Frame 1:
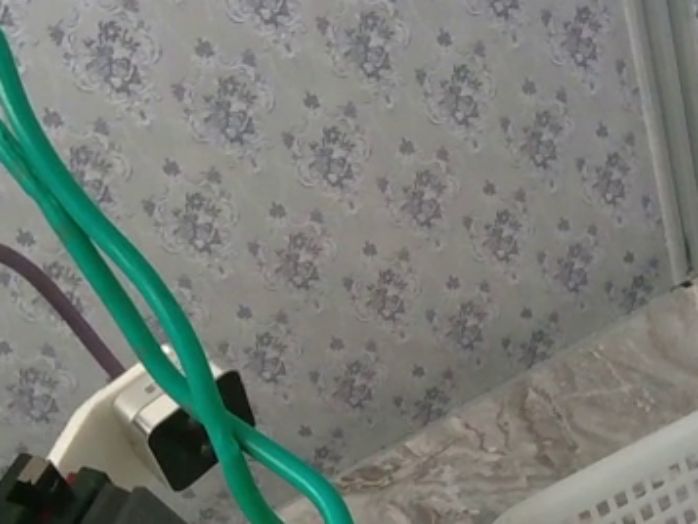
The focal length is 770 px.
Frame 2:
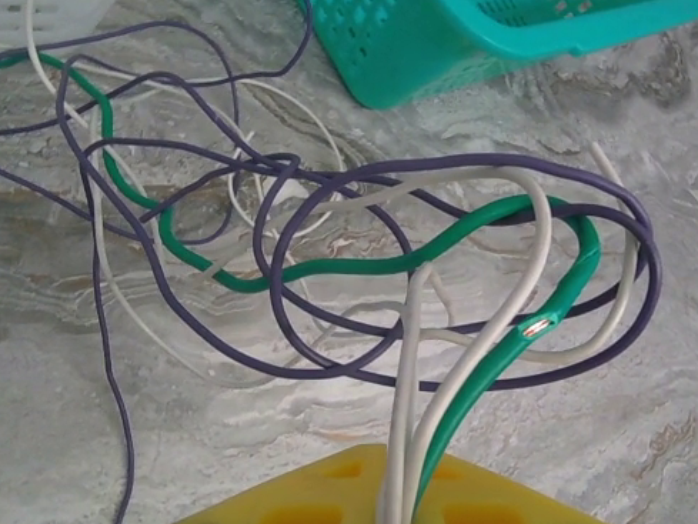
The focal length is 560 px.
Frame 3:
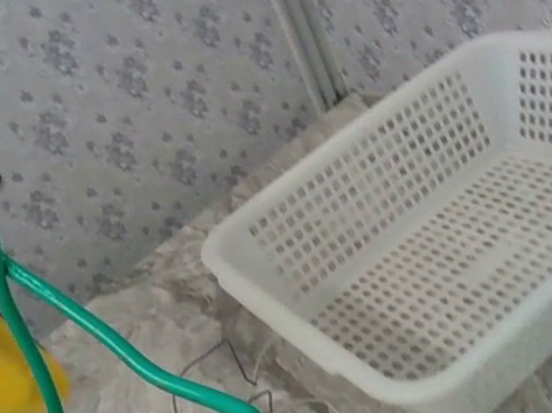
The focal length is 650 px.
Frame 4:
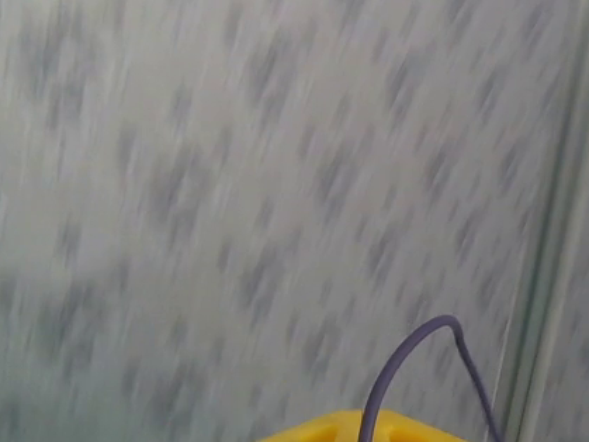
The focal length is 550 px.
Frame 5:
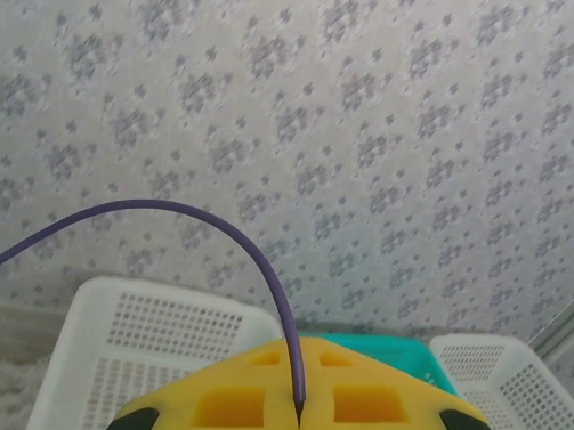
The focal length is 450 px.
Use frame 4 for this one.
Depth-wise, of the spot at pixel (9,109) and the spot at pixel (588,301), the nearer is the spot at pixel (9,109).
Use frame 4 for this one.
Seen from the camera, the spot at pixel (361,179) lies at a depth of 39.6 centimeters.
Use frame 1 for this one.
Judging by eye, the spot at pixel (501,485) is 53.9 centimeters from the camera.
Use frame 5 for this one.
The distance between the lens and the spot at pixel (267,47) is 47.2 centimeters.
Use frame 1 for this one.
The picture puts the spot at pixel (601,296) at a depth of 73.1 centimeters.
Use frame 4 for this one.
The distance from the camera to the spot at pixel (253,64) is 31.8 centimeters.
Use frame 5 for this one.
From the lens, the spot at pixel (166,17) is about 43.7 centimeters away.
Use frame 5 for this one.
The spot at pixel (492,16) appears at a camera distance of 49.6 centimeters.
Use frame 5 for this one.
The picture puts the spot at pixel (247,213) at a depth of 60.3 centimeters.
